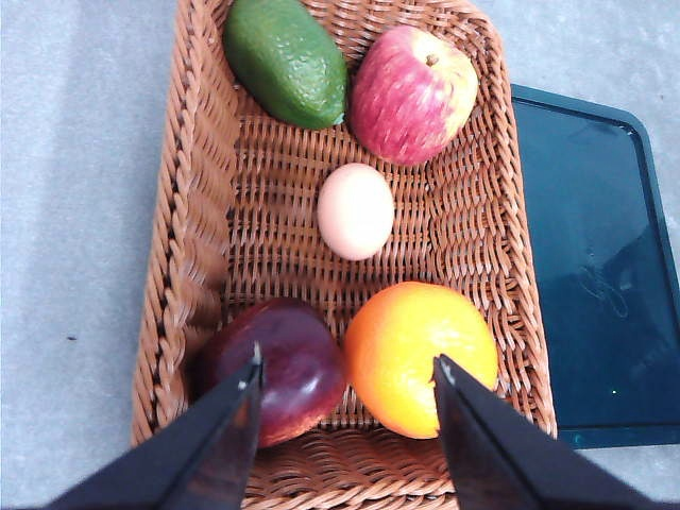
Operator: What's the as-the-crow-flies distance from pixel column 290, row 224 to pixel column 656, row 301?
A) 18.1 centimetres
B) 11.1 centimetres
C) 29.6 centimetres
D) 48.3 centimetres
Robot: C
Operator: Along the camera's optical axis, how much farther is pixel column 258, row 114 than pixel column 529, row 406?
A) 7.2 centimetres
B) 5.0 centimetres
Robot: B
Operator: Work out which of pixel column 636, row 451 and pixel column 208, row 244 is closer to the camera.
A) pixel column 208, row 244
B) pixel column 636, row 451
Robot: A
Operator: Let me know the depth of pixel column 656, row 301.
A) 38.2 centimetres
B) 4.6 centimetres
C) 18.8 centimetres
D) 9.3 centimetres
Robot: A
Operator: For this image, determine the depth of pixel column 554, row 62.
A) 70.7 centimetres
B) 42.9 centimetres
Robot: B
